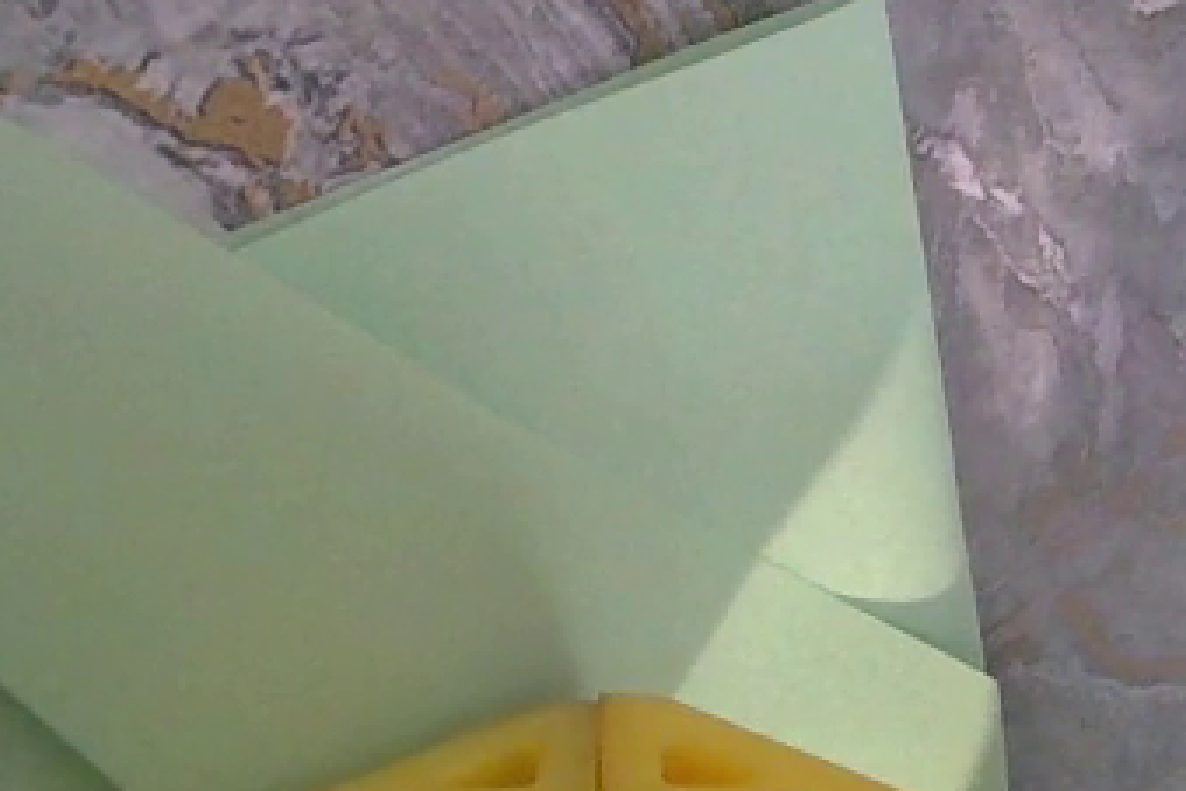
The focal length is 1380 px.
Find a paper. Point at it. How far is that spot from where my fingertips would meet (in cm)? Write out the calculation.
Where the fingertips would meet: pixel (585, 774), depth ≈ 9.3 cm
Paper: pixel (236, 544), depth ≈ 7.4 cm
Forward = object depth - fingertip depth = 7.4 - 9.3 = -1.9 cm
Right of the fingertips ≈ -1.9 cm
Down from the fingertips ≈ -2.0 cm
Straight-line distance = √(forward² + right² + down²) = √((-1.9)² + (-1.9)² + (-2.0)²) = 3.3 cm
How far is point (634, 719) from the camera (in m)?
0.085
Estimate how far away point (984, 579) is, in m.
0.128
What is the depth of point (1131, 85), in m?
0.139
